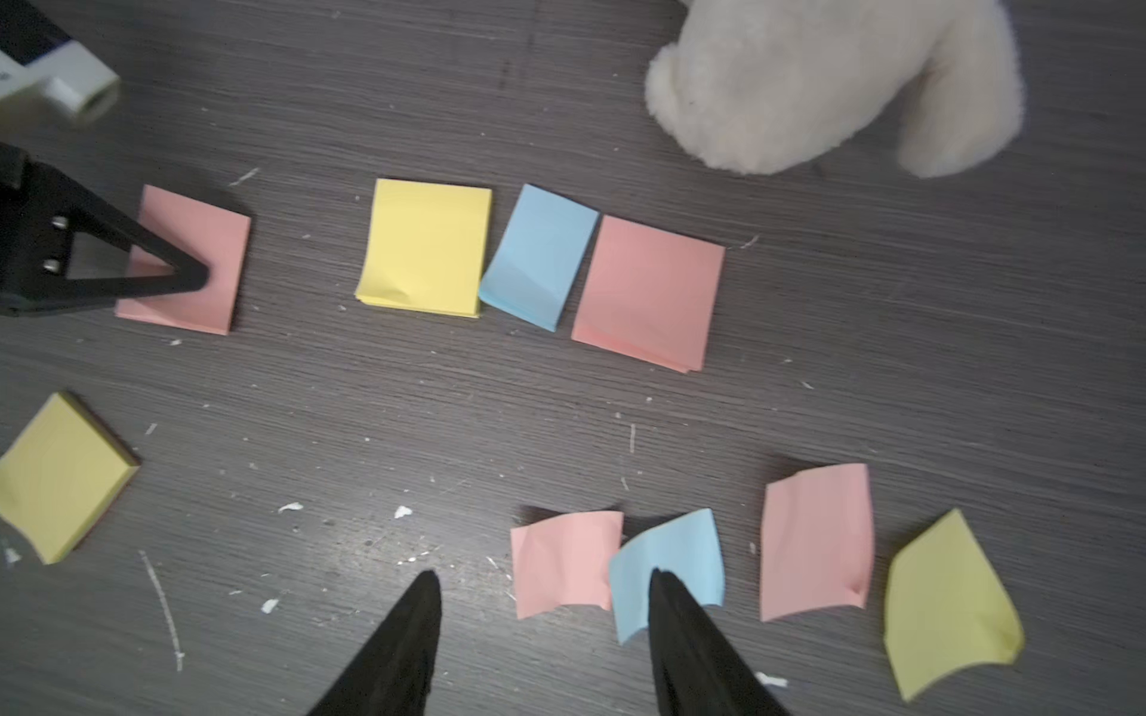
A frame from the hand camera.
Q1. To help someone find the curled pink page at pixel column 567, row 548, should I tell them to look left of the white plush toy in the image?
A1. Yes.

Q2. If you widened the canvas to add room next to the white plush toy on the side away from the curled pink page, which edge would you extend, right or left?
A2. Right.

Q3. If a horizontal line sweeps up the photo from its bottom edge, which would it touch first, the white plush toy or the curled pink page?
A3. The curled pink page.

